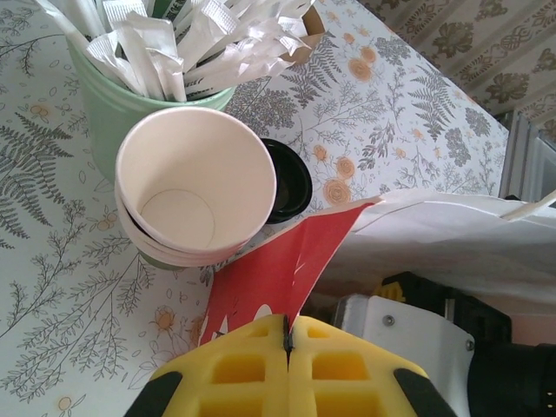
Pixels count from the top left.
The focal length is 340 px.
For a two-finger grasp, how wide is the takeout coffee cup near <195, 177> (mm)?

About 87 millimeters.

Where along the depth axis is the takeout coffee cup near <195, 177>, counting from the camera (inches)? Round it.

11 inches.

